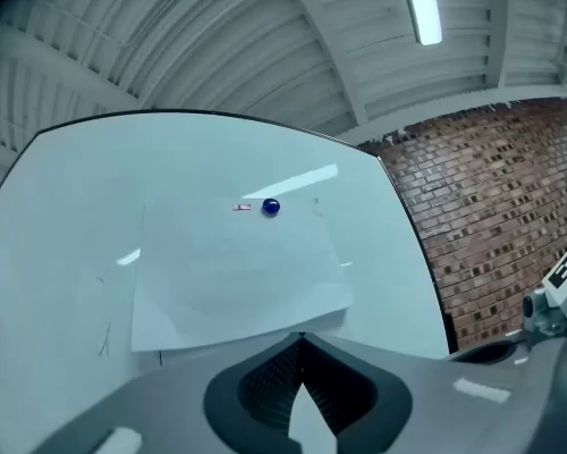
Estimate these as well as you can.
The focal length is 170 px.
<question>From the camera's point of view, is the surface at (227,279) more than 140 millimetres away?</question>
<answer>Yep.</answer>
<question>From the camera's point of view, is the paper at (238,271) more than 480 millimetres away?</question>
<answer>Nope.</answer>
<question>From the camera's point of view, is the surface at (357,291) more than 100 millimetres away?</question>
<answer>Yep.</answer>
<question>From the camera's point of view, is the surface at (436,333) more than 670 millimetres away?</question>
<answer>Nope.</answer>
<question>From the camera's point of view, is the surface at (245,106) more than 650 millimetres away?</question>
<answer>Yep.</answer>
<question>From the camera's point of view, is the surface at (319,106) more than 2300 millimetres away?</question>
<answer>Nope.</answer>
